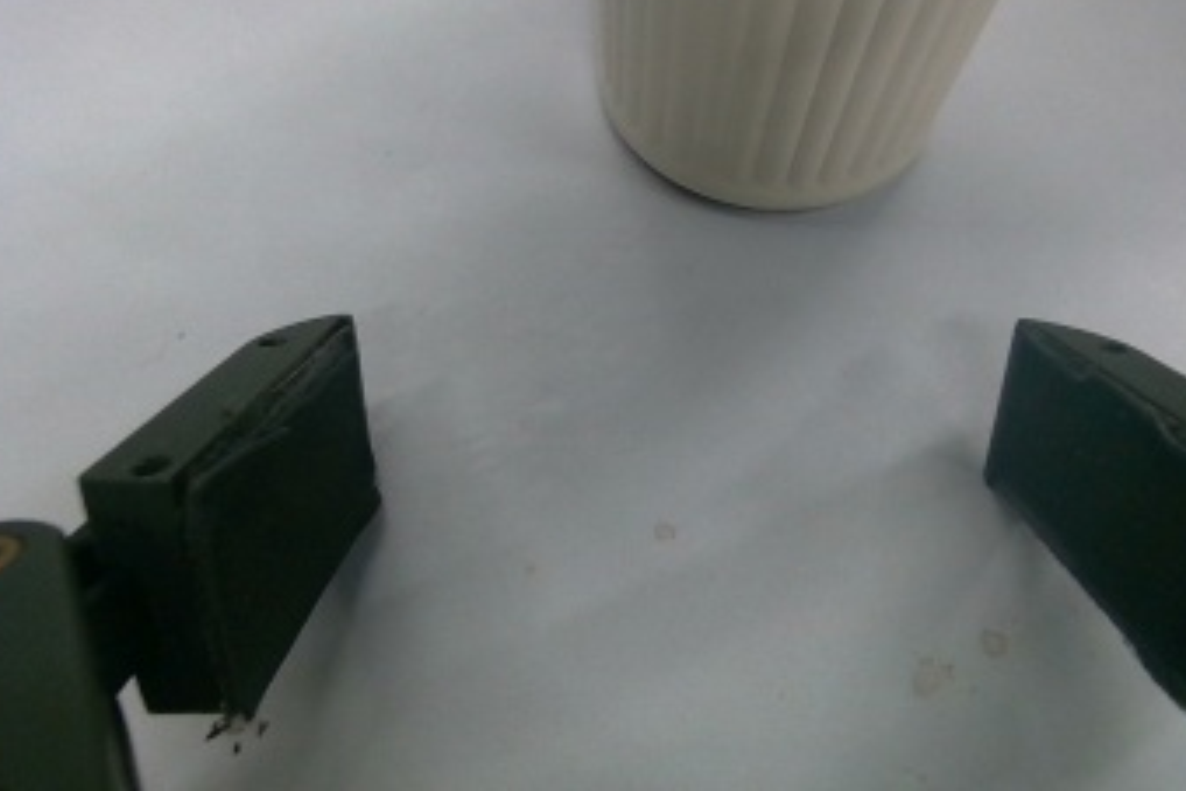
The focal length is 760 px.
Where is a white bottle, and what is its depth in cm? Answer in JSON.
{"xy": [785, 54], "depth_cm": 9.5}
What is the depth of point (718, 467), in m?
0.104
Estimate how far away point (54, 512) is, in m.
0.100
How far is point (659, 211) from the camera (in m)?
0.121
